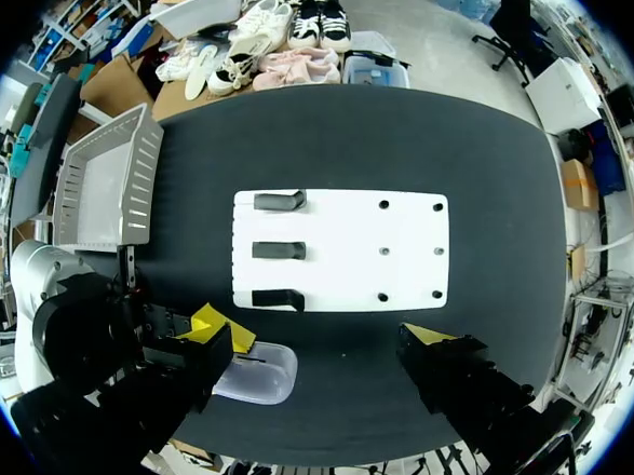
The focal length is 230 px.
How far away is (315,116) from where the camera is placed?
309mm

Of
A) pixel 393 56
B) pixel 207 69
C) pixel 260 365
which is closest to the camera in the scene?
pixel 260 365

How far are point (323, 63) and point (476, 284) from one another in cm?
63.4

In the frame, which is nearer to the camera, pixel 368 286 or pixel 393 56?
pixel 368 286

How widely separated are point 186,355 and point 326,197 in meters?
0.255

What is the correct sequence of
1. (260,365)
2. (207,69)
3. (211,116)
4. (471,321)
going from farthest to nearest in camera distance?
1. (207,69)
2. (211,116)
3. (471,321)
4. (260,365)

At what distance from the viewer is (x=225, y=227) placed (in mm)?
306

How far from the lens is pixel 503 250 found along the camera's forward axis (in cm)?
28.3

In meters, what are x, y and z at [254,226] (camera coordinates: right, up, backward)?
(-0.083, 0.015, -0.296)

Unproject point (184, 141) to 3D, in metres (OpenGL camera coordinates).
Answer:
(-0.228, 0.166, -0.320)

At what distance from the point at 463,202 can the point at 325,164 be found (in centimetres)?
21.5

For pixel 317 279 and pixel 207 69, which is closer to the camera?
pixel 317 279

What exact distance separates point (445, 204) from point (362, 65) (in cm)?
101.3

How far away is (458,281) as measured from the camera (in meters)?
0.286

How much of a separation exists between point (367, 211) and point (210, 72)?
0.685 metres

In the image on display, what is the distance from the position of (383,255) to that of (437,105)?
27.8 cm

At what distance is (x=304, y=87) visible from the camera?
313 mm

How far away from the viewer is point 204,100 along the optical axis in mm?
584

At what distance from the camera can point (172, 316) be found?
113mm

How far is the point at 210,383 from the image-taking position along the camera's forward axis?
74mm

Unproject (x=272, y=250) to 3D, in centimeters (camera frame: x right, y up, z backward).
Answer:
(-5.3, -1.6, -26.8)

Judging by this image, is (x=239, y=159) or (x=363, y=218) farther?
(x=239, y=159)

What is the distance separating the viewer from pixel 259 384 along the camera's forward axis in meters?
0.100
